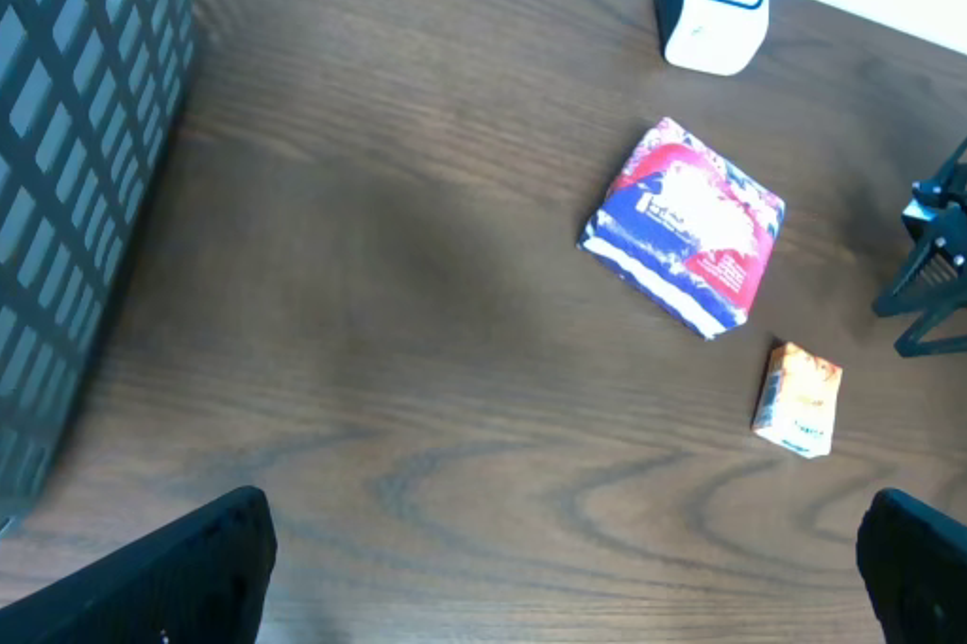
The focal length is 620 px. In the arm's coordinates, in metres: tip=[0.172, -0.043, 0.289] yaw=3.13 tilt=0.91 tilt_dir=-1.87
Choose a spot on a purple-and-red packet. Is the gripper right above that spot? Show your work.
Purple-and-red packet: pixel (684, 221)
Going straight down, the gripper lands at: (381, 552)
Offset right in the picture ≈ 0.190 m
Offset up in the picture ≈ 0.234 m
Picture right, in the arm's axes = (cos(yaw), sin(yaw)) = (cos(3.13), sin(3.13)) = (-1.000, 0.012)
Picture up, in the arm's axes = (-sin(yaw), cos(yaw)) = (-0.012, -1.000)
Move = offset right × picture right + offset up × picture up = 0.190 × (-1.000, 0.012) + 0.234 × (-0.012, -1.000) = (-0.193, -0.232) m
New position = tip + move = (0.172, -0.043) + (-0.193, -0.232) = (-0.021, -0.275) m
Length of the move = √((-0.193)² + (-0.232)²) = 0.302 m
Lined up (within 0.02 m)? 0.302 ≥ 0.02, so no
